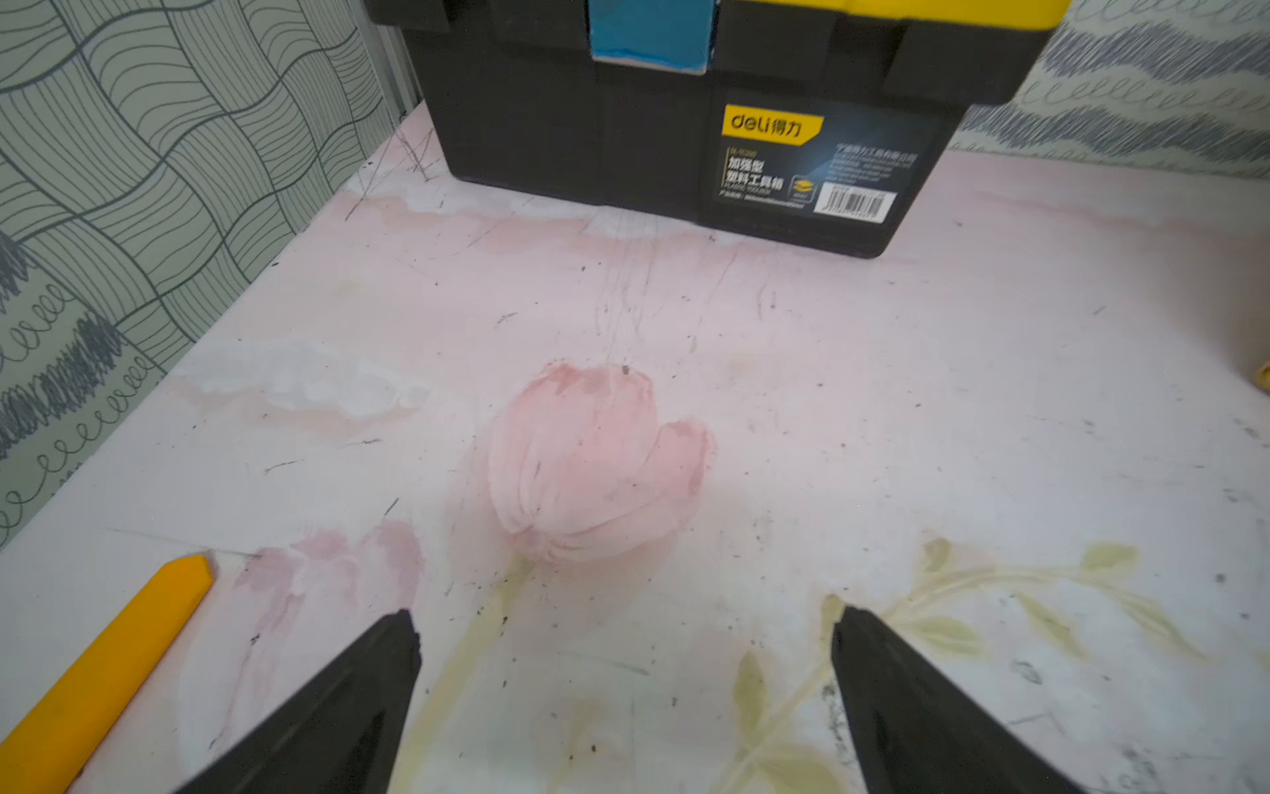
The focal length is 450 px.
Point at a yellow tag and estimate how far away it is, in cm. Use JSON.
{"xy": [747, 122], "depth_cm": 25.8}
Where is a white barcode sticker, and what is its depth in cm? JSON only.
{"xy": [853, 202], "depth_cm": 27.5}
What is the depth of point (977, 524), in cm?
20.3
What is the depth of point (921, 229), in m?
0.326
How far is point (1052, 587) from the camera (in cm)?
18.7
